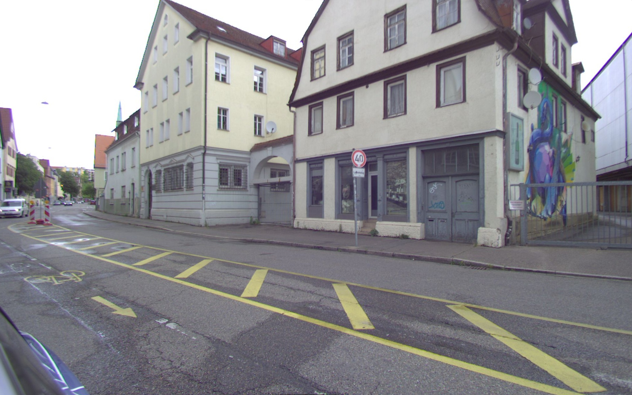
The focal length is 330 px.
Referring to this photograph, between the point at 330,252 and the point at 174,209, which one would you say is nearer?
the point at 330,252

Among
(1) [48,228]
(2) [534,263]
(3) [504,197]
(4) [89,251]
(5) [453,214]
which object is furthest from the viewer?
(1) [48,228]

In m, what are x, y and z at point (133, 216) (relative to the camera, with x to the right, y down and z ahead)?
(-15.42, 1.73, 28.49)

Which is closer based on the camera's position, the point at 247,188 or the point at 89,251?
the point at 89,251

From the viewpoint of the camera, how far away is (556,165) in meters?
14.8

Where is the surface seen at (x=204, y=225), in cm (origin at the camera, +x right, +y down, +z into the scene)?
(-614, 166, 1892)

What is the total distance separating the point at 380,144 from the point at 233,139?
10112 millimetres

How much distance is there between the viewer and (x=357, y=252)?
10338 mm

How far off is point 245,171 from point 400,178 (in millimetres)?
11082

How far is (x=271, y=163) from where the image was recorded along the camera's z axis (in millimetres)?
21992

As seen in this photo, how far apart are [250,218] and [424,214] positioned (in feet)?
37.5

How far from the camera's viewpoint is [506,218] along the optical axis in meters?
10.5

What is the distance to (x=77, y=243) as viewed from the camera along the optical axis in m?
12.2

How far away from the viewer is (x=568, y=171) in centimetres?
1610

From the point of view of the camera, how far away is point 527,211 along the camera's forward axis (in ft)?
34.8

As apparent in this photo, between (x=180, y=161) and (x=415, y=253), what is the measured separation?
16619 millimetres

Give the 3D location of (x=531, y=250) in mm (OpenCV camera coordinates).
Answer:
(6463, 1544, 9653)

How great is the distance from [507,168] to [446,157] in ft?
6.44

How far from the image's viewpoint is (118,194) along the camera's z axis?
33.8 meters

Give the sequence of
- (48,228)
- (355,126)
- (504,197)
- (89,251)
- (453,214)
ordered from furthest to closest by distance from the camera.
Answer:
(48,228)
(355,126)
(453,214)
(504,197)
(89,251)

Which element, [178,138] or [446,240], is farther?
[178,138]

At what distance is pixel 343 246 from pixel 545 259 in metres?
5.61

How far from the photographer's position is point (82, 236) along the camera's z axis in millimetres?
14440
